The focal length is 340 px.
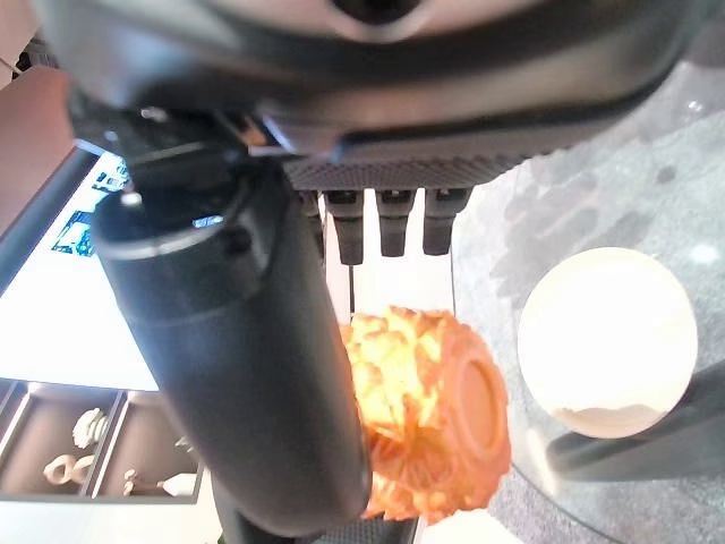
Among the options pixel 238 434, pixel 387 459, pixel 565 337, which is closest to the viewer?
pixel 238 434

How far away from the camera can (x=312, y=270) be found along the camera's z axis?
67mm

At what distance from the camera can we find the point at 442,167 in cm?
7.5

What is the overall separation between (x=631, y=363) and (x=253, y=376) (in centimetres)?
36.1

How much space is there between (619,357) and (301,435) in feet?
1.157

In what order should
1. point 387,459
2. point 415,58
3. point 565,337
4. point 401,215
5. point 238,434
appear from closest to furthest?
point 415,58 < point 238,434 < point 387,459 < point 401,215 < point 565,337

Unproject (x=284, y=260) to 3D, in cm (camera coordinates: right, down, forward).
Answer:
(-1.3, -0.4, 6.1)

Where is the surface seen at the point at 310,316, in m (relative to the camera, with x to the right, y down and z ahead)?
(-0.009, 0.007, 0.068)

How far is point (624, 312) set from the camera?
0.312 metres

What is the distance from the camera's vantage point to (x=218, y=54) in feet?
0.145

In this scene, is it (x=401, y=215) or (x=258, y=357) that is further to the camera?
(x=401, y=215)

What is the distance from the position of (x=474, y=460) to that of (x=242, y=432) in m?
0.081

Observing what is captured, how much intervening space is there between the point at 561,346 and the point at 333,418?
372 millimetres

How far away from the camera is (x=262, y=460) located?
7.1cm

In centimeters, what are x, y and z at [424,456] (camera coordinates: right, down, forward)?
(2.1, 5.4, 10.7)

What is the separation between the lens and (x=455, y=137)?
0.056 metres

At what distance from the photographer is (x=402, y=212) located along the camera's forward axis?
0.148 m

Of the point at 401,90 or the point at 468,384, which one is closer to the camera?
the point at 401,90

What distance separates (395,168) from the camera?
0.242ft

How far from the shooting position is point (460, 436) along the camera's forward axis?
111mm

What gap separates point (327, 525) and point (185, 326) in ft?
0.232
